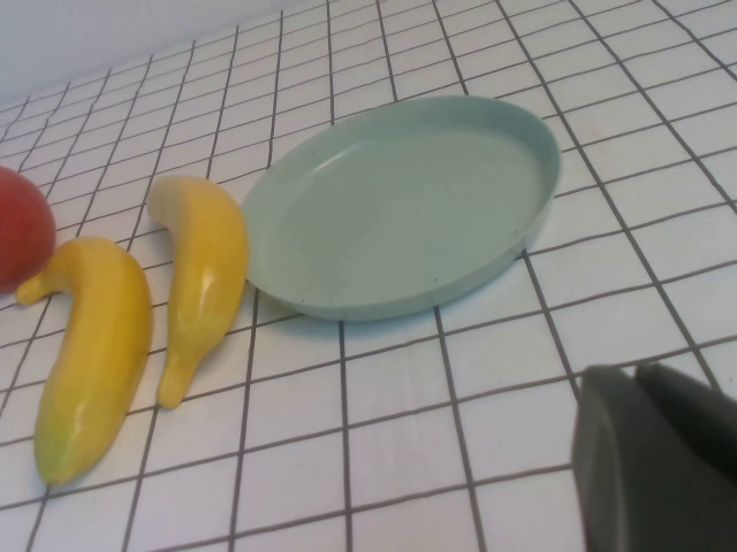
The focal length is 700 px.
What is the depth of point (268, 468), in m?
0.307
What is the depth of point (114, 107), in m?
0.711
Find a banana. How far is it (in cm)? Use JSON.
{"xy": [96, 374], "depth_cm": 34.2}
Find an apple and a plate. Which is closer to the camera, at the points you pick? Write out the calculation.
Apple: at (27, 219), depth ≈ 46.5 cm
Plate: at (395, 212), depth ≈ 42.0 cm
Depths: 42.0 < 46.5
Closer to the camera: plate
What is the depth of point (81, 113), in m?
0.729
